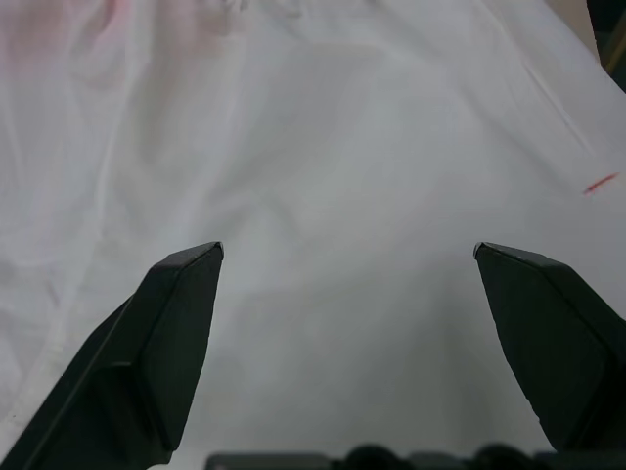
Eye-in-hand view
In camera coordinates, pixel (297, 103) has a depth of 0.195m.
Between pixel (592, 407) and pixel (556, 129), the one lying at greater depth is pixel (556, 129).
The picture puts pixel (165, 298) at a depth of 0.067m.
The nearer to the camera, of pixel (309, 238) and pixel (390, 65), is pixel (309, 238).
Measured from the camera, pixel (295, 121) is 0.189m away.
